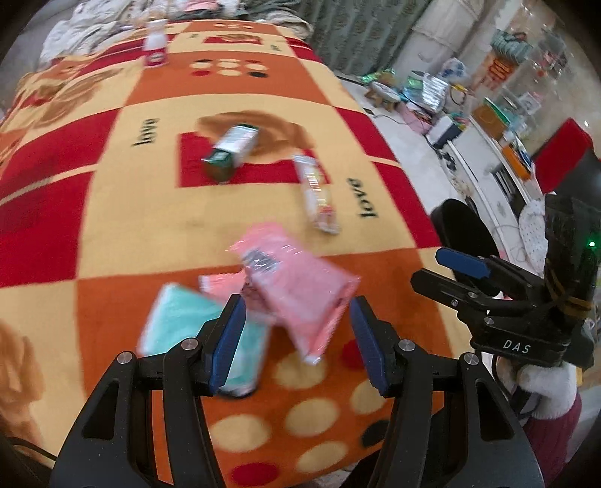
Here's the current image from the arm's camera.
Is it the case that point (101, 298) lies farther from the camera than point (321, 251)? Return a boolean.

false

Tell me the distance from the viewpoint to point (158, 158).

20.2 centimeters

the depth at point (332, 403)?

14.8 centimeters

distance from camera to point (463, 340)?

21.0 centimeters

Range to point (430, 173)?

134.5 centimeters

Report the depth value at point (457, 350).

20.1 centimeters

